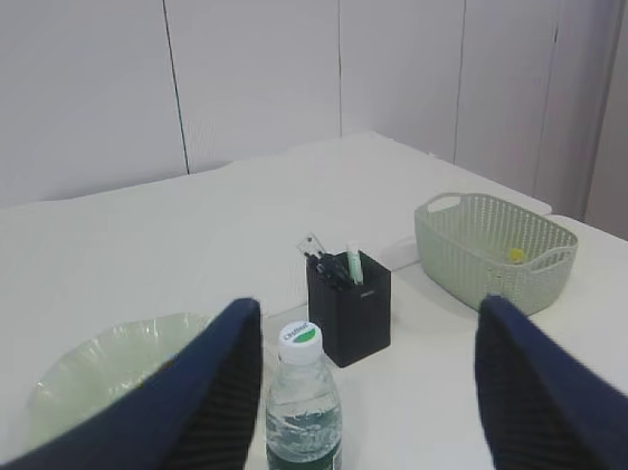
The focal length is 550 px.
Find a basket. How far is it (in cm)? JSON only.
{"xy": [492, 248], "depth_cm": 85.6}
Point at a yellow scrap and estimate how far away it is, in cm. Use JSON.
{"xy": [515, 255], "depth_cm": 80.6}
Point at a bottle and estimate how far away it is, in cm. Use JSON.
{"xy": [302, 410], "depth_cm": 41.2}
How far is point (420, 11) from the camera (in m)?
1.397
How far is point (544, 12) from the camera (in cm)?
163.6
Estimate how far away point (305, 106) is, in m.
1.321
